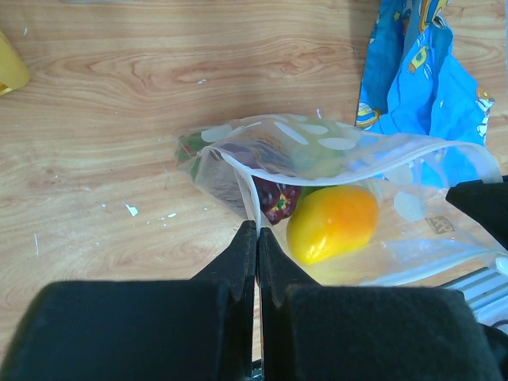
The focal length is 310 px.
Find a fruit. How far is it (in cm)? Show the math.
Position in the image: (334, 221)
Edges: (286, 236), (378, 205)
Size in pixels = sqrt((378 - 286)^2 + (236 - 205)^2) = 97 px
Actual size: about 8.7 cm
Depth = focal length * actual size / size in pixels = 310 * 8.7 / 97 = 27.8 cm
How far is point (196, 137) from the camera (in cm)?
33.9
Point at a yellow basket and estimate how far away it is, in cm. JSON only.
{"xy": [14, 75], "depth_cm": 24.4}
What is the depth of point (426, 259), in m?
0.24
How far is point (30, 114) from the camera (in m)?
0.29
